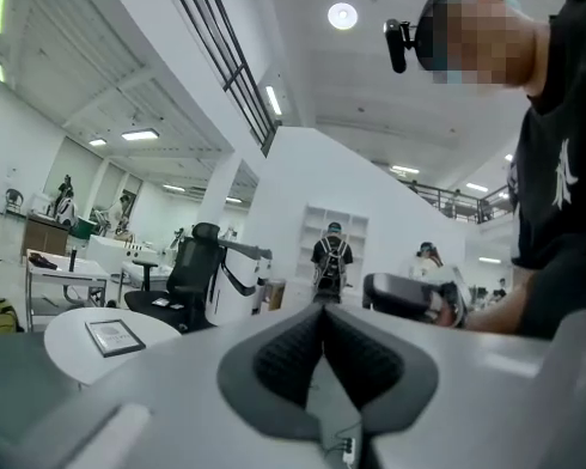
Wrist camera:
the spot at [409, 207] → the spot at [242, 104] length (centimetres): 344
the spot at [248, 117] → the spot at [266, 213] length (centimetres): 178
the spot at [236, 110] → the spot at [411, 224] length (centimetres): 337
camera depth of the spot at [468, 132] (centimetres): 372
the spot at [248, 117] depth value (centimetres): 285
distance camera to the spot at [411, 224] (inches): 106
